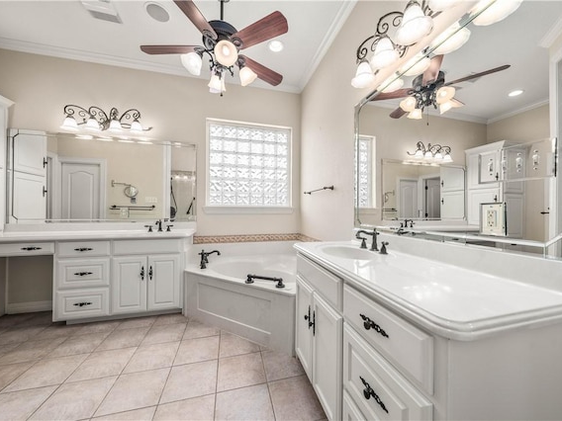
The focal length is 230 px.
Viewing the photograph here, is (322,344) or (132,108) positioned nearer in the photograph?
(322,344)

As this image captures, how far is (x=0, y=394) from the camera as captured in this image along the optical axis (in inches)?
56.3

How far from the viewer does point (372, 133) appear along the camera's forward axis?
1.73 m

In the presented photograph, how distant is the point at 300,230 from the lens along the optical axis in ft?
10.9

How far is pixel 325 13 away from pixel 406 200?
1847 millimetres

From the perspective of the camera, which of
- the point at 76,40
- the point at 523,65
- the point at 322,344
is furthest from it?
the point at 76,40

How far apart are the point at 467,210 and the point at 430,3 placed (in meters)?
0.99

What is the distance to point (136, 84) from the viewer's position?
284 cm

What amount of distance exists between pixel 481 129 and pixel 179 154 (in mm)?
2878

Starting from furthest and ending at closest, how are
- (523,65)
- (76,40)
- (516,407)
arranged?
(76,40) → (523,65) → (516,407)

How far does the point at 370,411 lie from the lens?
0.81 meters

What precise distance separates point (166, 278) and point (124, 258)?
44 centimetres

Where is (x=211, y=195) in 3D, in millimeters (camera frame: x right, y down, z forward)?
(-902, -201, 3086)

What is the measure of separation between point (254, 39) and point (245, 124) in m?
1.49

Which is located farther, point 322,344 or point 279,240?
point 279,240

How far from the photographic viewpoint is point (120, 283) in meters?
2.32

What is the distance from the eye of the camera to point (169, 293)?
2433 millimetres

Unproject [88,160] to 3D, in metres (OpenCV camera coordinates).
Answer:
(-2.14, -0.56, 2.69)

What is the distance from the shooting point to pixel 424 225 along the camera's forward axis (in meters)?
1.33

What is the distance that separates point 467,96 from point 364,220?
100 centimetres

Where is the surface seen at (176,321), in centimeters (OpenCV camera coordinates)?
(-102, 110, 235)

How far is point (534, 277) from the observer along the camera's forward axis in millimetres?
778
